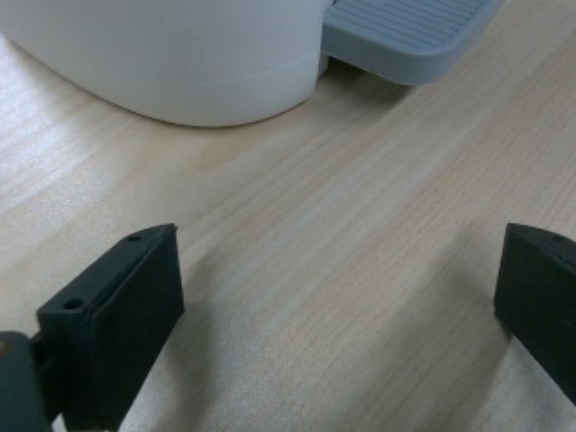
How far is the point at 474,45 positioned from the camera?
0.506 ft

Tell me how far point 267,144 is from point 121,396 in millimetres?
88

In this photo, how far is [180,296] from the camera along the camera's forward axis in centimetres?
9.9

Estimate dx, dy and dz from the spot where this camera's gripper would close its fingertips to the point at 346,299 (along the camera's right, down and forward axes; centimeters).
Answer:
(0.1, 1.5, -0.7)

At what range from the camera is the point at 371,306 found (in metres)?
0.105

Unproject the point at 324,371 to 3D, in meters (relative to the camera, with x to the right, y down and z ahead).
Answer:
(0.009, 0.039, 0.097)

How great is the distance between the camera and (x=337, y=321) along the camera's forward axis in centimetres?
10.3

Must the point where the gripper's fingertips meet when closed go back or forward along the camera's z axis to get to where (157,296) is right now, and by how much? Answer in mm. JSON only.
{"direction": "back", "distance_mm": 34}

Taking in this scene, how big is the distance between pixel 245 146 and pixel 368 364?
0.257 ft

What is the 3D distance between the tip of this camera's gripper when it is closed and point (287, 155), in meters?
0.036

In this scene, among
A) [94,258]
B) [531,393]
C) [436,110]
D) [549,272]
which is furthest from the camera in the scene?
[436,110]

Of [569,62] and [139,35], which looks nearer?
[139,35]

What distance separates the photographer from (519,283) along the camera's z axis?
7.9cm

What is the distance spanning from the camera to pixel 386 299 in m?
0.106

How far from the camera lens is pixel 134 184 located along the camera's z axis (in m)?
0.127

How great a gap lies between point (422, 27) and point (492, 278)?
0.246 feet

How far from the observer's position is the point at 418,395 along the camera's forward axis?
9.3cm

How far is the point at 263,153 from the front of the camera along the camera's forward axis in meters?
0.131

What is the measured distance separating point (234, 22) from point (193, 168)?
47 millimetres

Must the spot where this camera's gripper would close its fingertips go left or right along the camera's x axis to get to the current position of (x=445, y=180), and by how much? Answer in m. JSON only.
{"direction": "right", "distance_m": 0.035}

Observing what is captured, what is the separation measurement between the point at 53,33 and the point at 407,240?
0.403 ft

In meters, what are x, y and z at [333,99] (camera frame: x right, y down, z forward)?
(0.017, -0.043, 0.142)

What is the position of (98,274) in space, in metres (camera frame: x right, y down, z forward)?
(-0.033, 0.010, 0.069)

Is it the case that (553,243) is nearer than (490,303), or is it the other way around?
(553,243)

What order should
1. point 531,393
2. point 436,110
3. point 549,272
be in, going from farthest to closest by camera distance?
1. point 436,110
2. point 531,393
3. point 549,272

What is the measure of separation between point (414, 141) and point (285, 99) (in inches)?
1.83
